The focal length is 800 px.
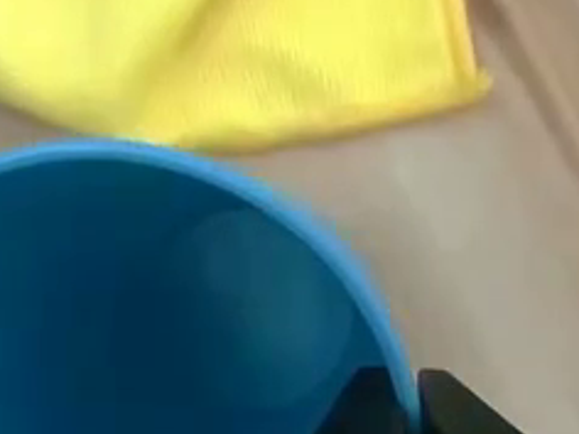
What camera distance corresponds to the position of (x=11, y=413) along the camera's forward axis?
13.4cm

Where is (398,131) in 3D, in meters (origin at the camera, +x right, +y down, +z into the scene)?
(0.032, -0.024, 0.229)

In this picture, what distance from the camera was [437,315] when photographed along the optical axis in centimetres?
22.0

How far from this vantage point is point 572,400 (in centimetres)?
21.0

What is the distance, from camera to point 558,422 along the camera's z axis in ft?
0.689

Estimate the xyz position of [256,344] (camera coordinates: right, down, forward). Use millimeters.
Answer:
(-7, 28, 174)

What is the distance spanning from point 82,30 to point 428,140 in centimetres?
10.3

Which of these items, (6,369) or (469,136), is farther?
(469,136)

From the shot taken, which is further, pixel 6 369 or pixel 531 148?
pixel 531 148

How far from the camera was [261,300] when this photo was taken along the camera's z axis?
17.2 cm

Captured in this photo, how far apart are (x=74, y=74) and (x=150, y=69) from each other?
0.073ft

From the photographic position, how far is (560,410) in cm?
21.0

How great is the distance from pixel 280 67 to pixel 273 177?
0.032 m

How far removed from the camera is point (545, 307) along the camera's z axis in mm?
215

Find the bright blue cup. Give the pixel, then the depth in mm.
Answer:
(94, 371), 156 mm

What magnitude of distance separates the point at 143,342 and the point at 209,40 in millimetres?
103

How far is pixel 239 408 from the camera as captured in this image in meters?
0.174
